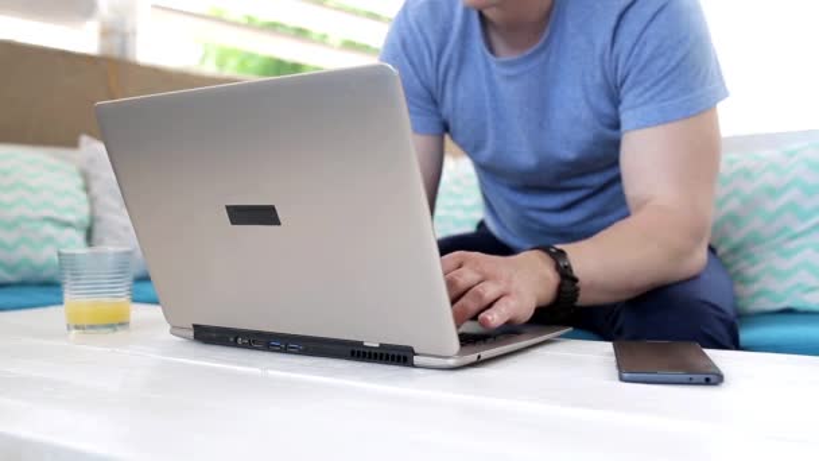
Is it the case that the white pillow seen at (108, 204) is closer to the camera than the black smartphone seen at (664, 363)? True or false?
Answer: False.
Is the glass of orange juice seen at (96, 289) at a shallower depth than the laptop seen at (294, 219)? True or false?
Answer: False.
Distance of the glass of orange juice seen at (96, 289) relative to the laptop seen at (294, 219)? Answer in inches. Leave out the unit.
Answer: 12.5
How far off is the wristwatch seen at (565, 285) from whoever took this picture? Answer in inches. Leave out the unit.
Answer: 52.9
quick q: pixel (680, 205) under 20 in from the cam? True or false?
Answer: False.
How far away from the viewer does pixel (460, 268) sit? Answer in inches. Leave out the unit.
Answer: 49.0
